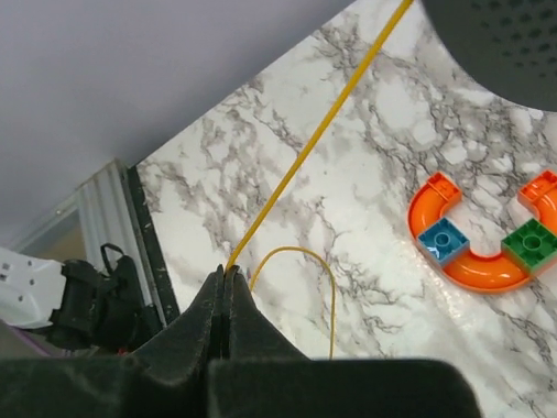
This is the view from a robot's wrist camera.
If this image were projected onto a see-through screen, is the orange curved toy track on the left or right for viewers on the projector's side?
right
A point one quarter of the way from the blue block at (441,241) toward the orange curved toy track lies on which side of the blue block at (441,241), left or right?
right
If tape were laid horizontally from the left edge of the picture, which would it reach only using more tape, the blue block at (441,241) or the green block at (532,246)?
the green block
Taking x to grow rightward, would the offset dx = x_centre - x_object for the green block at (532,246) be positive or negative?
negative
